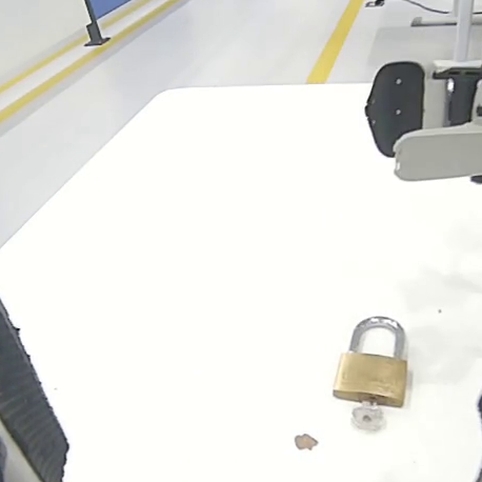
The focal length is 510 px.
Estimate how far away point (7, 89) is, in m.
2.83
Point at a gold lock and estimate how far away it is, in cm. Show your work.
Pixel: (366, 377)
Edge pixels: (343, 355), (405, 364)
Size in pixels = √((405 − 343)² + (364 − 355)²) = 63 px
Real size ≈ 4.1 cm
Depth = focal length × real size / size in pixels = 510 × 4.1 / 63 = 33.2 cm
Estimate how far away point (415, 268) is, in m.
0.42
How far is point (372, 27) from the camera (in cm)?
297.0
